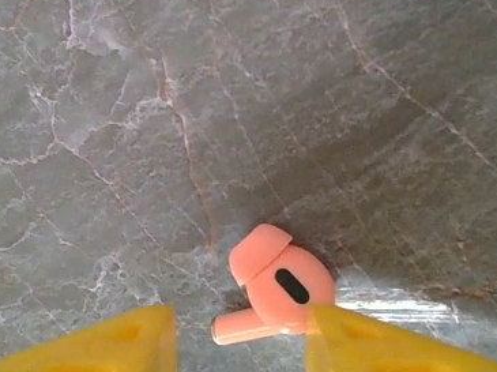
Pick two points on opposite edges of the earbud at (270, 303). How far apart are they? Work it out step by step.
Actual span ≈ 1.9 cm
Endpoints: (229, 262), (299, 333)
Span in pixels = √((299 - 229)² + (333 - 262)²) = 100 px
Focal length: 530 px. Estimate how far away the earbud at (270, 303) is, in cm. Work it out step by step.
Distance = focal length · actual span / span in pixels = 530 · 1.9 / 100 = 10.1 cm
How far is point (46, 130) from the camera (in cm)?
12.2
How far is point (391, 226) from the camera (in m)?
0.098
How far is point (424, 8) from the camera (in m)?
0.085
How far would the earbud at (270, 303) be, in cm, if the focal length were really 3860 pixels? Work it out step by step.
Distance = focal length · actual span / span in pixels = 3860 · 1.9 / 100 = 73.3 cm
